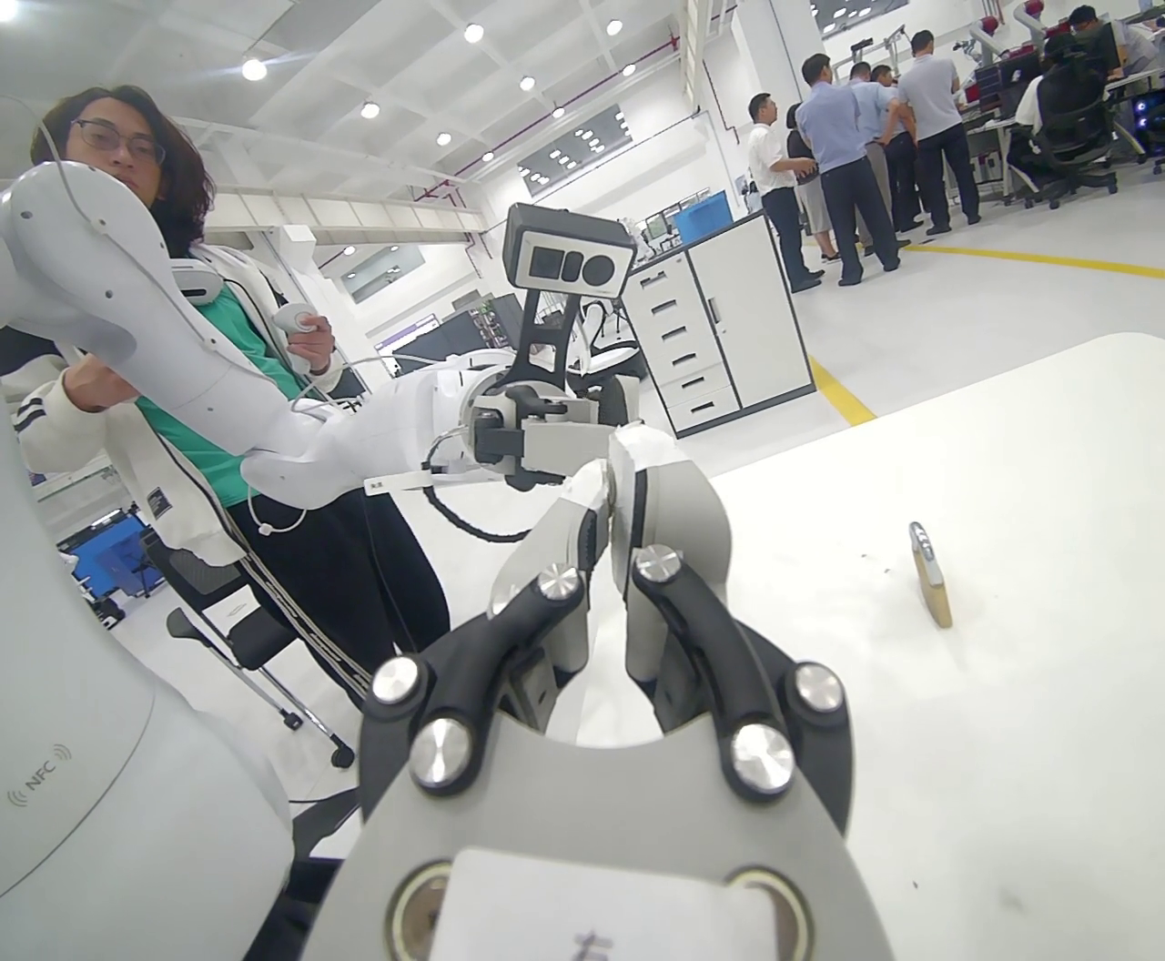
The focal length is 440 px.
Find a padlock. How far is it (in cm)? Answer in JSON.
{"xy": [931, 573], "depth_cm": 25.9}
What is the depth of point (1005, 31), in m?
3.495
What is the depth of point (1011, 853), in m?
0.159
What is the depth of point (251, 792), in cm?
33.0
